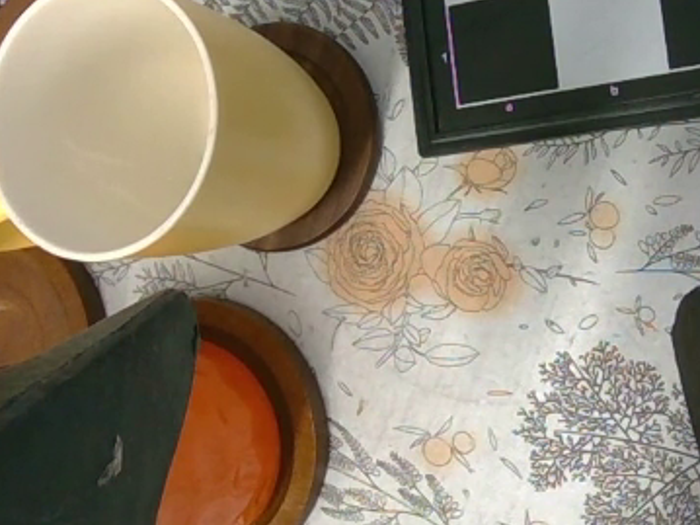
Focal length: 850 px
Where along the depth axis is pixel (28, 346), counting from the camera in millimeters? Roughly is fine.
392 mm
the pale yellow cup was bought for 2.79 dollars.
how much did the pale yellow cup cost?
the pale yellow cup cost 2.79 dollars.
Which is the far one, pixel (133, 328) or the yellow cup @ (131, 114)?
the yellow cup @ (131, 114)
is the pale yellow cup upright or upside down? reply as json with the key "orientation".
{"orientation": "upright"}
Checking: how far is the coaster @ (359, 149) from my camera right now in millimeters? Roughly is fine.
318 mm
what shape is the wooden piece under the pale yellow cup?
round, like a disc
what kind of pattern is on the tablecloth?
it has line-drawn flowers, leaves and sprigs, with some of the blooms tinted orange.
How far into the scene is pixel (299, 481), counting from the camera in millimeters? Roughly is fine.
330 mm
